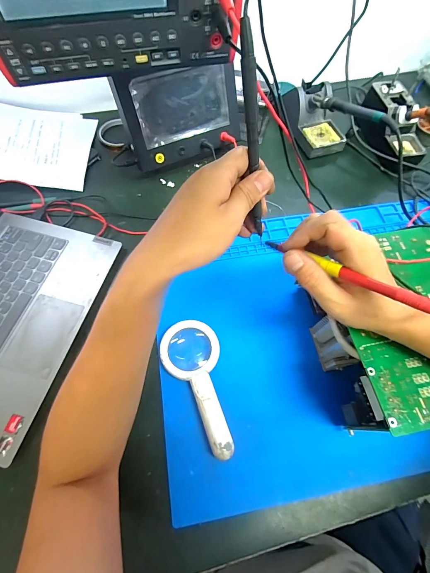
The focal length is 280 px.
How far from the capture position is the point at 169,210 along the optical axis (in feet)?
0.71

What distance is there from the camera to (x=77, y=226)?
48.1cm

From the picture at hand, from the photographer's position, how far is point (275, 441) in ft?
1.15

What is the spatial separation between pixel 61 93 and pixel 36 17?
55.7cm

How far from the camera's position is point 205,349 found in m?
0.39

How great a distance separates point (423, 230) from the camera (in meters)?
0.35

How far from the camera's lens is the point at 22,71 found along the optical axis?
0.803 ft

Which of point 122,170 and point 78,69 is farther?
point 122,170

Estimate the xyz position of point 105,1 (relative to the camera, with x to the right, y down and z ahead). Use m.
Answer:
(-0.086, -0.222, 0.219)

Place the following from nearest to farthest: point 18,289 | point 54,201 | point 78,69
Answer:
point 78,69
point 18,289
point 54,201

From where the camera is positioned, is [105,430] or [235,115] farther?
[235,115]

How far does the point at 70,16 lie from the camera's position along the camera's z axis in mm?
221

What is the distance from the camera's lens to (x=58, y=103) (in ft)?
2.11

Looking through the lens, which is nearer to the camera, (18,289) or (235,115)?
(18,289)

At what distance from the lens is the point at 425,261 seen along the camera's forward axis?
1.064ft

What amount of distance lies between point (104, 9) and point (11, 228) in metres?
0.37

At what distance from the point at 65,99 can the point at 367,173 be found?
0.70 metres

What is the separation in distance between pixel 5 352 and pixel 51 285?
107 millimetres

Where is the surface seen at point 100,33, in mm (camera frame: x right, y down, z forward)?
(-95, -210, 233)

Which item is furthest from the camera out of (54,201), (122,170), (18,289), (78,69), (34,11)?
(122,170)

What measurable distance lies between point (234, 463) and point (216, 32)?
1.477 feet

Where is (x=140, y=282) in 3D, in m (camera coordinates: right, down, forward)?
(-0.055, -0.003, 0.206)

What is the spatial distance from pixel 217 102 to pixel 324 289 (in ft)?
1.41
